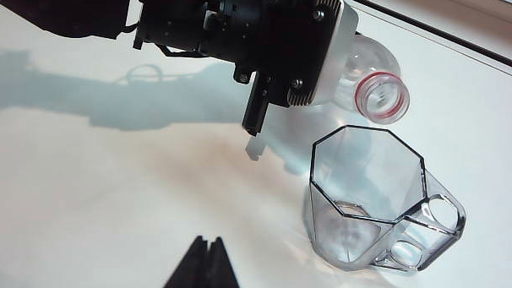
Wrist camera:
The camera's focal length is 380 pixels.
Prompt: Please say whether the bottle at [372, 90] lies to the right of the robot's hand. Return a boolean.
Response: True

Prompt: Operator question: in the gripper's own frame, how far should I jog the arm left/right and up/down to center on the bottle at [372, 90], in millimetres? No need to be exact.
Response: 90 to the right, 46 down

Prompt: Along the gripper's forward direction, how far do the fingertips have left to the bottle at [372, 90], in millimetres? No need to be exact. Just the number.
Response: 165

